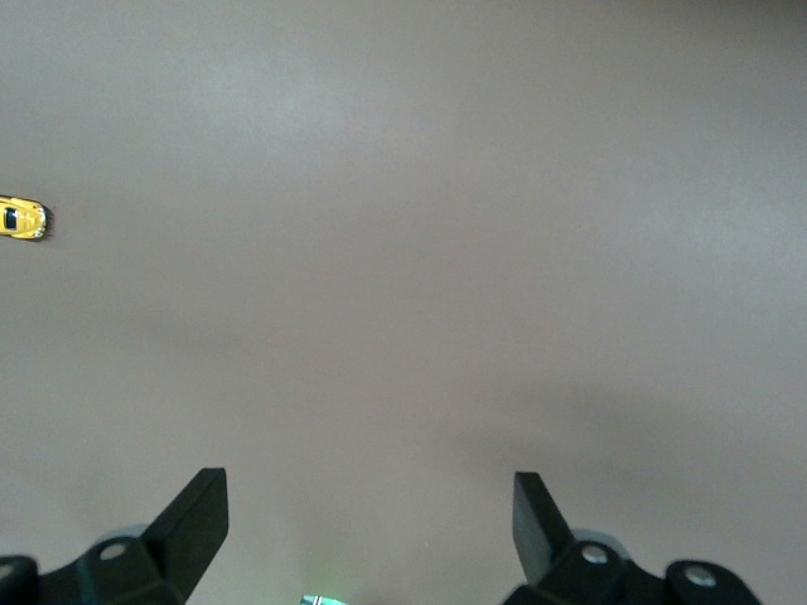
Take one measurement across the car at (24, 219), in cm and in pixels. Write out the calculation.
Physical size ≈ 4.7 cm
Edges: (24, 199), (24, 240)
Size in the image = 240 − 199 = 41 px
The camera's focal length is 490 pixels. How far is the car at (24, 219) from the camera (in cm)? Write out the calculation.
Distance from the camera = focal length × physical size / size in the image = 490 × 4.7 / 41 = 56.2 cm
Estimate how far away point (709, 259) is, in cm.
53.6
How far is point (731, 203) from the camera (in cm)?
52.5
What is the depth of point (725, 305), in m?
0.543
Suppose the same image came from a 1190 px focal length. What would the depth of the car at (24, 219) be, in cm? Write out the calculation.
Distance from the camera = focal length × physical size / size in the image = 1190 × 4.7 / 41 = 136.4 cm
